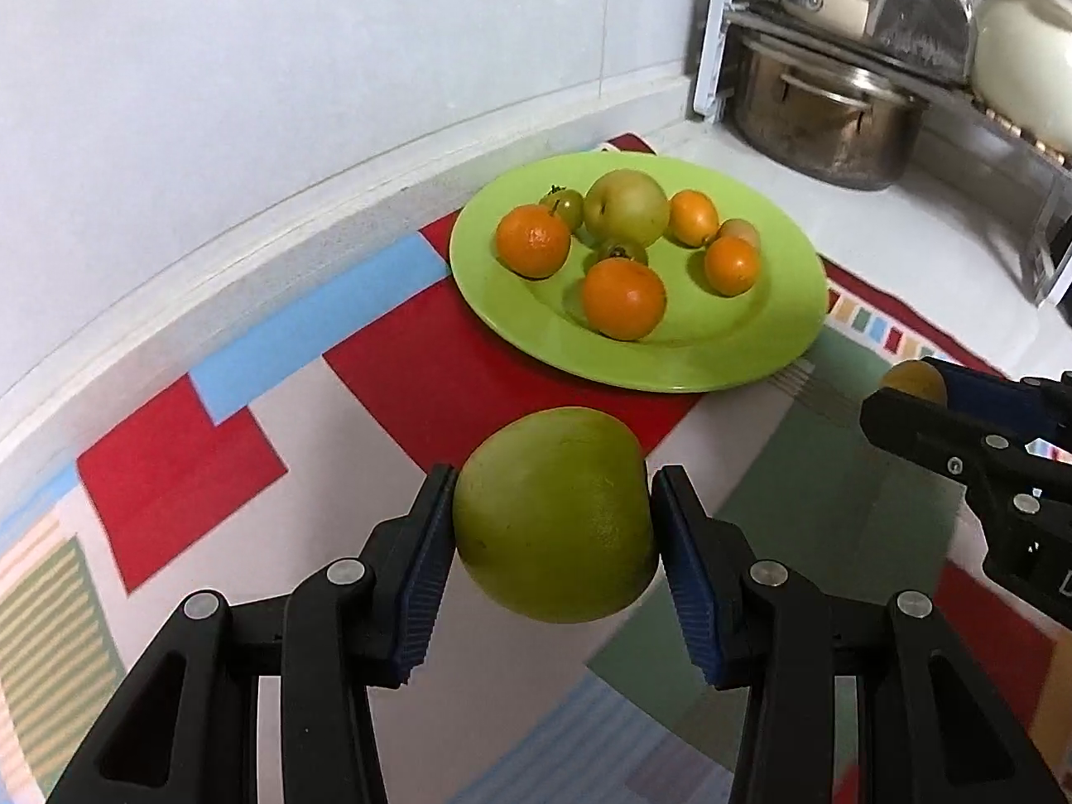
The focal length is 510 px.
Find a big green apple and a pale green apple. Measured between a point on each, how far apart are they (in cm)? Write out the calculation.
Big green apple: at (559, 510), depth ≈ 9.2 cm
Pale green apple: at (627, 208), depth ≈ 26.9 cm
Gap in the image plane ≈ 11.3 cm
Depth gap = 26.9 - 9.2 = 17.7 cm
Straight-line distance = √(gap in the image plane² + depth gap²) = √(11.3² + 17.7²) = 21.0 cm
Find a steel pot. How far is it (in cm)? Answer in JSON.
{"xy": [819, 121], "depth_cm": 36.1}
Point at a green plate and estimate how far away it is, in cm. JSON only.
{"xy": [761, 349], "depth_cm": 23.6}
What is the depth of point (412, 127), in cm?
27.4
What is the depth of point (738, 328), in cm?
25.4
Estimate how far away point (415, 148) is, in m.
0.284
